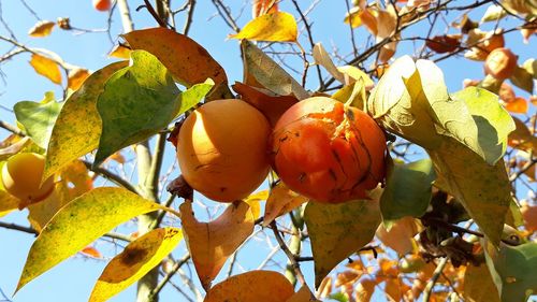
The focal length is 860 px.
<question>Estimate how far the green leaf @ 82,227 lies from the cluster of fruit @ 289,146 in the physical scene.</question>
<answer>Roughly 16.4 cm.</answer>
<question>Please report the distance between the lens and the thin twig @ 288,254.</question>
<answer>Roughly 60.8 cm.</answer>
<question>Report the depth value at the orange leaf @ 182,58.</question>
<answer>Roughly 56.6 cm.</answer>
<question>Which sits in front relative to the camera, the green leaf @ 82,227 or the ripe fruit on branch @ 328,151?</question>
<answer>The ripe fruit on branch.</answer>
<question>Is the brown dried leaf @ 215,238 less than 100 cm away from where the picture was taken? Reply YES or NO.</question>
<answer>YES.</answer>
<question>If I'm looking through this camera, how far away is the spot at 492,140?</question>
<answer>Roughly 47.7 cm.</answer>
<question>How far from the camera would you say the cluster of fruit @ 289,146 is?</question>
<answer>Roughly 49.0 cm.</answer>
